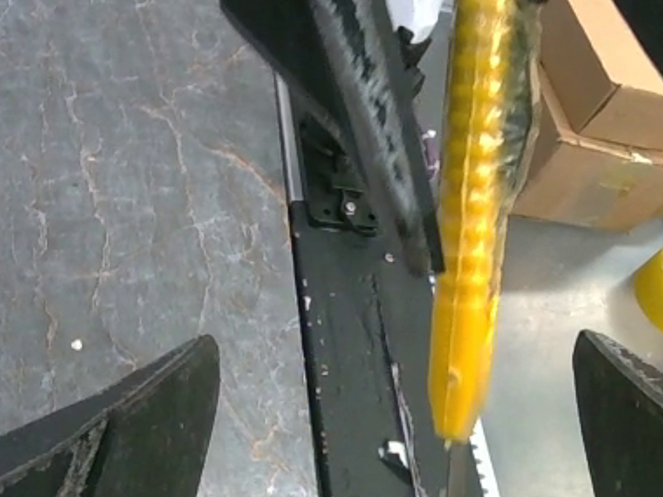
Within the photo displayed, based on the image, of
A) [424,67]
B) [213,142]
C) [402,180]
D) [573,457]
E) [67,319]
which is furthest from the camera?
[424,67]

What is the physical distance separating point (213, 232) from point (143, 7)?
0.850 ft

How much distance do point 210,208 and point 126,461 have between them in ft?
1.50

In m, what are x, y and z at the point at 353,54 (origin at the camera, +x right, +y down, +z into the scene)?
(0.003, -0.022, 0.077)

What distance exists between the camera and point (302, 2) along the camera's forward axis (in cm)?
12.0

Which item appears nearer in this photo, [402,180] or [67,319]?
[402,180]

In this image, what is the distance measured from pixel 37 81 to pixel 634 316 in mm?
566

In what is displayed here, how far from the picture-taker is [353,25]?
77 mm

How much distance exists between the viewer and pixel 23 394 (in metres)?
0.42

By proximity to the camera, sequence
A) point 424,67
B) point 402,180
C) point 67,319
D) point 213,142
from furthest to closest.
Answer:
point 424,67
point 213,142
point 67,319
point 402,180

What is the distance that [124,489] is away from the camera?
0.10 meters

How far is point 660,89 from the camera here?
55.9cm

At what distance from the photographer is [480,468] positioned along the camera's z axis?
49.0 centimetres

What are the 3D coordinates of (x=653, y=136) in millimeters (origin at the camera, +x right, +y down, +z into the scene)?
(294, -102, 600)

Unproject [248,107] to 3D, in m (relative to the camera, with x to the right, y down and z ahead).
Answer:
(-0.073, -0.127, 0.631)

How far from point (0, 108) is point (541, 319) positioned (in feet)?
1.54

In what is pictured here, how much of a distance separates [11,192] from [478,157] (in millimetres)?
471

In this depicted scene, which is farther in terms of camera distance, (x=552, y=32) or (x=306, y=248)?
(x=552, y=32)

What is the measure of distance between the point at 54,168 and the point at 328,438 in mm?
282

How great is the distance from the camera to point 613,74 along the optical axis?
0.55 m

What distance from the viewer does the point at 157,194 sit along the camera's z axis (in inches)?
21.34

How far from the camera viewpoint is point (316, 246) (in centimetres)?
56.1

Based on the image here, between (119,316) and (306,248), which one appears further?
(306,248)
